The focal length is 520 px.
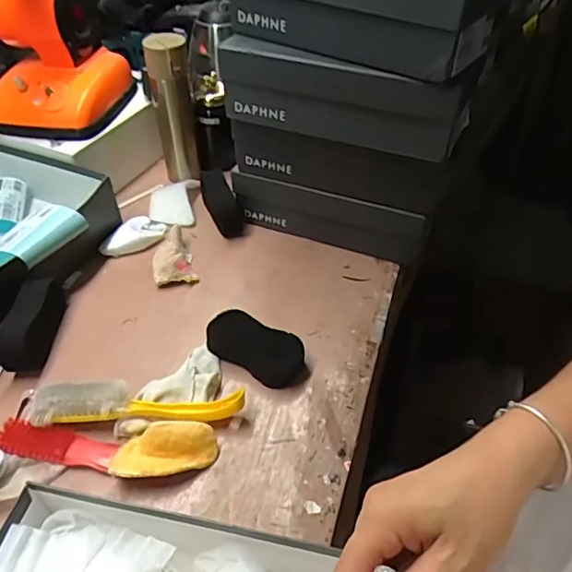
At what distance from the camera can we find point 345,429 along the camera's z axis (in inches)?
22.72

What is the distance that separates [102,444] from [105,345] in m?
0.142

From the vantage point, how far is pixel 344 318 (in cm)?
68.6

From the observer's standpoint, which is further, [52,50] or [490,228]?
[490,228]

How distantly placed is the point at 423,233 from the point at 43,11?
63.6 centimetres

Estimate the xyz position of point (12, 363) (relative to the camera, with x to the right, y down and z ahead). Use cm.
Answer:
(-32.2, 9.2, 61.3)

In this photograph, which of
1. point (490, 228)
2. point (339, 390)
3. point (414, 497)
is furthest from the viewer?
point (490, 228)

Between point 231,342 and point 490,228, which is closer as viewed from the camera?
point 231,342

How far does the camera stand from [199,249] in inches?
30.94

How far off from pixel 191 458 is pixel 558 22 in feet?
2.766

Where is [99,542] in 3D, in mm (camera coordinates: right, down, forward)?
(-157, 216, 437)

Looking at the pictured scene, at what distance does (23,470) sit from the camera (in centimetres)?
54.1

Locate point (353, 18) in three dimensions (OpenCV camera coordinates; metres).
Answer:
(0.071, -0.278, 0.542)

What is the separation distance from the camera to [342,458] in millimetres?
555

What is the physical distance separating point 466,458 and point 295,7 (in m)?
0.499

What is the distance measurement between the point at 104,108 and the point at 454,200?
0.660 meters

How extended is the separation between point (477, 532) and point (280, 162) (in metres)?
0.559

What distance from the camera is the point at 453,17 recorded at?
565 millimetres

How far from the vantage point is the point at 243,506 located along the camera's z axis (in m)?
0.518

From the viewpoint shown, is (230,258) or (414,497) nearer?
(414,497)

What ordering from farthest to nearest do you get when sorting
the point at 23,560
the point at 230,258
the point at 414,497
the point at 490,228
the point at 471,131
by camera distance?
the point at 490,228
the point at 471,131
the point at 230,258
the point at 23,560
the point at 414,497

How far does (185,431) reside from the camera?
1.797 ft

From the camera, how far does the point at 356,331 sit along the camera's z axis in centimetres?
67.2
